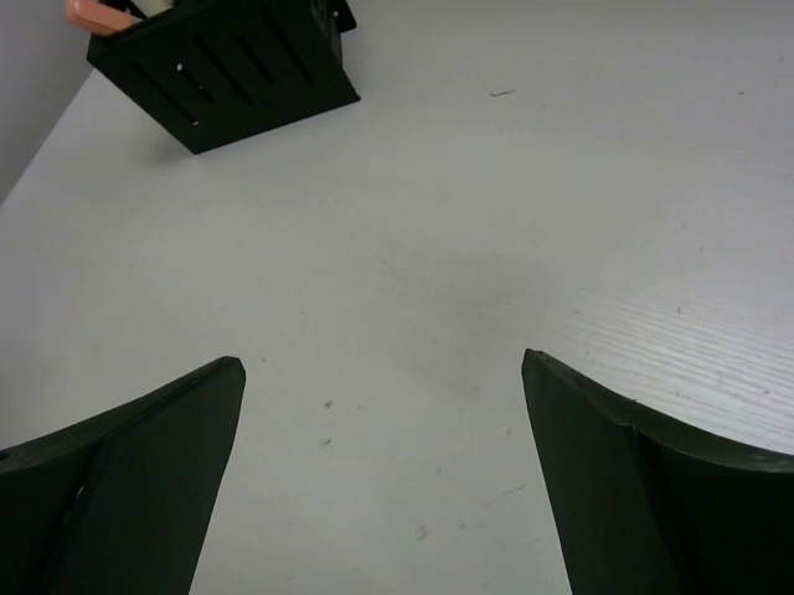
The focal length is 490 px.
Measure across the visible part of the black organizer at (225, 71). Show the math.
Real size: about 22.6 cm
Edges: (129, 96), (355, 22)
Size in the image = sqrt((355 - 129)^2 + (96 - 22)^2) = 238 px
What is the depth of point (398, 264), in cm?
37.8
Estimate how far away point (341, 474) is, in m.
0.34
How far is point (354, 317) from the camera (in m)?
0.38
